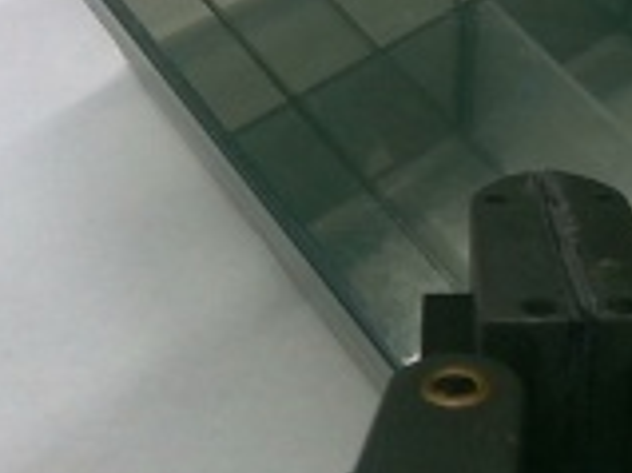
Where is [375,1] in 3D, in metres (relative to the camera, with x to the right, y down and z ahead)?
(0.011, -0.041, 0.147)

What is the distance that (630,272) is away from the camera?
82mm

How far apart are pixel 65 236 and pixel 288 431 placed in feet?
0.20

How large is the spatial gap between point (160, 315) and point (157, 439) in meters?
0.02

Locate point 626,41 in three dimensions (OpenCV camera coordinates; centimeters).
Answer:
(7.1, -4.5, 18.7)

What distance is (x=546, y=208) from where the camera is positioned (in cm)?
9.9

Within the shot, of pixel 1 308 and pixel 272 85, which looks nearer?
pixel 272 85

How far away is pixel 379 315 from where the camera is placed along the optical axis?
3.90 inches

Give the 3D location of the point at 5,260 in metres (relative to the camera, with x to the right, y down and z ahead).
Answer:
(-0.058, 0.004, 0.180)

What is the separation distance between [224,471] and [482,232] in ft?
0.26

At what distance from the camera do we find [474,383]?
0.239 feet

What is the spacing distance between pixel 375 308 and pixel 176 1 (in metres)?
0.08

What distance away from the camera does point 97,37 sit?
0.675 ft

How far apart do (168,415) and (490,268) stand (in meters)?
0.09

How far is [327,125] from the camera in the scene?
138 millimetres

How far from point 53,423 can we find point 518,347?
10.8cm

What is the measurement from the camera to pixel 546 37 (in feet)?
0.56

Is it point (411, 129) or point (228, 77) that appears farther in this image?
point (411, 129)

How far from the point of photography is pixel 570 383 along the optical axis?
0.08 meters

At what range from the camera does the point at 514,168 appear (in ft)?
0.55
